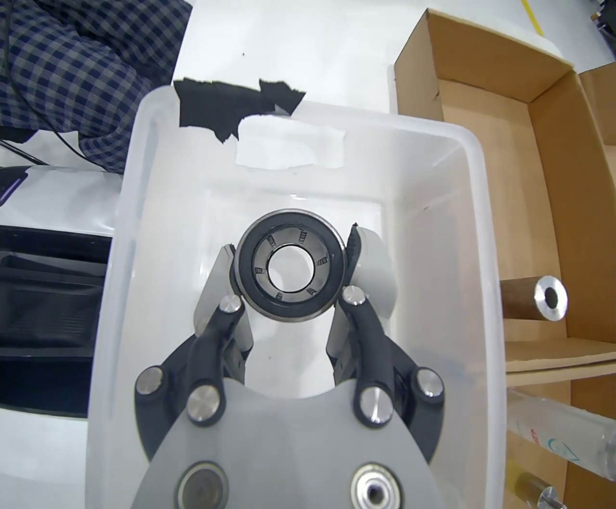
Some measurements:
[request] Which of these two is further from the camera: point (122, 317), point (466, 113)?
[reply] point (466, 113)
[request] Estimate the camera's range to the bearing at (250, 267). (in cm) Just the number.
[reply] 10.8
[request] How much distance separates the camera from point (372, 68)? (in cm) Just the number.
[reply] 26.3
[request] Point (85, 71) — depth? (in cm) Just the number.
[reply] 28.9
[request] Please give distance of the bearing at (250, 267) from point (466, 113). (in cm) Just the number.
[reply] 32.5
